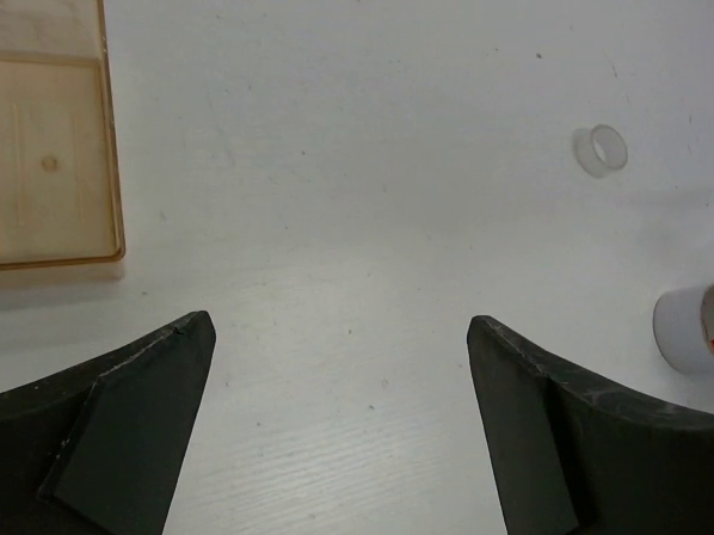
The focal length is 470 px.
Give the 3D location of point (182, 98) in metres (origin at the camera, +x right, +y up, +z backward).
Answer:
(-0.123, 0.119, -0.329)

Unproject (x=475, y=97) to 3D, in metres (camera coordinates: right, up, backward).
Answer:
(0.111, 0.159, -0.438)

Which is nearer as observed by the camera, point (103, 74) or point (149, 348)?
point (149, 348)

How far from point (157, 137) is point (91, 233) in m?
0.079

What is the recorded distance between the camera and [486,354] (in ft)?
0.420

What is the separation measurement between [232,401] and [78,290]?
11.5 cm

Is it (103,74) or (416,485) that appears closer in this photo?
(103,74)

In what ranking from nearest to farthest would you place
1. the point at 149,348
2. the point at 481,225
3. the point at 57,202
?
the point at 149,348
the point at 57,202
the point at 481,225

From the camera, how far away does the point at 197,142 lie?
0.327m

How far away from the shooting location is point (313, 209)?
1.145ft

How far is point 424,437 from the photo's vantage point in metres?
0.342

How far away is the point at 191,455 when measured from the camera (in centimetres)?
28.1

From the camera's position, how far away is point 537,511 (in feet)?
0.304

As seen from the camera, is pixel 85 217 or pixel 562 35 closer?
pixel 85 217

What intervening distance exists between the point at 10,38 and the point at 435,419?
1.227ft

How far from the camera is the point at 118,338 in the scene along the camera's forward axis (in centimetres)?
28.1

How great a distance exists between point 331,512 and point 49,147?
11.56 inches

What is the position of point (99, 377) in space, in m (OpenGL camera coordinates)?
(-0.051, -0.022, -0.091)

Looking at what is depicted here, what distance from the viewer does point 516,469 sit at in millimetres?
104

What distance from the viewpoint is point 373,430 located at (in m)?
0.328

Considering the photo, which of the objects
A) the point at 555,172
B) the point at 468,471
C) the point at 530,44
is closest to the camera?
the point at 468,471

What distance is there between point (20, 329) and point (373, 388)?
221 mm

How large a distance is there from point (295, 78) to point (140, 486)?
13.03 inches
